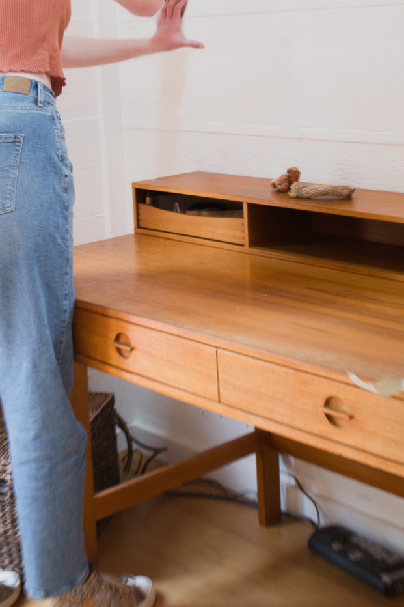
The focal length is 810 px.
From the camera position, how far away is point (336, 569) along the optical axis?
6.33 feet

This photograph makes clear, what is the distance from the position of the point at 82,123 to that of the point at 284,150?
678mm

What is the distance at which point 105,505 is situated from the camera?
189 cm

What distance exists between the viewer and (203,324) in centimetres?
138

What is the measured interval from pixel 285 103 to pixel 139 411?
1.14 metres

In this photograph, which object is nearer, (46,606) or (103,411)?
(46,606)

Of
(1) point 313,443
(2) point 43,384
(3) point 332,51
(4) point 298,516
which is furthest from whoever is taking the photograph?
(4) point 298,516

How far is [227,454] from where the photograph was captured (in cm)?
201

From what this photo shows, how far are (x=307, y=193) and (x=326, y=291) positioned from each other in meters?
0.26

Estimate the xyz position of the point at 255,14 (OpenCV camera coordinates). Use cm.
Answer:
(13, -71, 195)

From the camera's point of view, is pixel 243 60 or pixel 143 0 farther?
pixel 243 60

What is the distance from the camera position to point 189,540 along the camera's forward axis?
82.1 inches

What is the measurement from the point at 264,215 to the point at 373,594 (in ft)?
2.80

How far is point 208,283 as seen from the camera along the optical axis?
1.61 meters

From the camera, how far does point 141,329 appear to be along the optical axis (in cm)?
146

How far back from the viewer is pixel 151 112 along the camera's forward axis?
7.56ft

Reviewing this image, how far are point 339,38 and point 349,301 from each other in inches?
26.8

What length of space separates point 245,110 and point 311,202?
1.61 feet

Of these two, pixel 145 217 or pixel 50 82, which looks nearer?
pixel 50 82

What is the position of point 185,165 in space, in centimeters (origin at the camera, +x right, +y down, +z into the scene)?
(-5, -39, 226)

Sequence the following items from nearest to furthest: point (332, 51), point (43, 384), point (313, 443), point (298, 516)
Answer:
point (313, 443), point (43, 384), point (332, 51), point (298, 516)

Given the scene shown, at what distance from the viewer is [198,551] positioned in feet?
6.66

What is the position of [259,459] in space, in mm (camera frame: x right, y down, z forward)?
(141, 384, 2068)
